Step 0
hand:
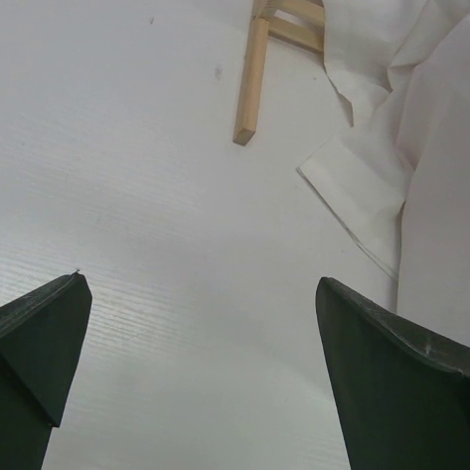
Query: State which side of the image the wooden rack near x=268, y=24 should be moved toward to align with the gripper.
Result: left
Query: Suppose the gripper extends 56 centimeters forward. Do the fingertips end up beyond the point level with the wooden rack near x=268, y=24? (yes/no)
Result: yes
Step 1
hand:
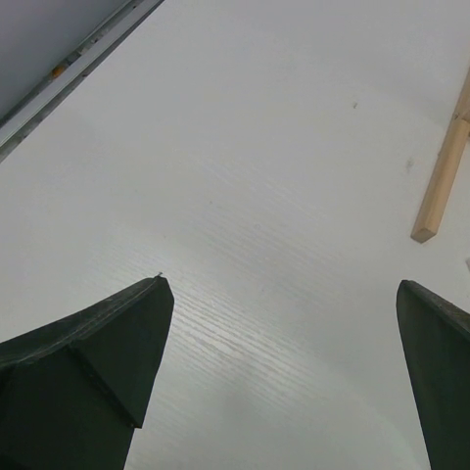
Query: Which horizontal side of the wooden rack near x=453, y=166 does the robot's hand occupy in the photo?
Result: left
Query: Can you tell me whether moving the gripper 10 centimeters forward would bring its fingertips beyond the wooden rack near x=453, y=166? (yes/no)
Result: no
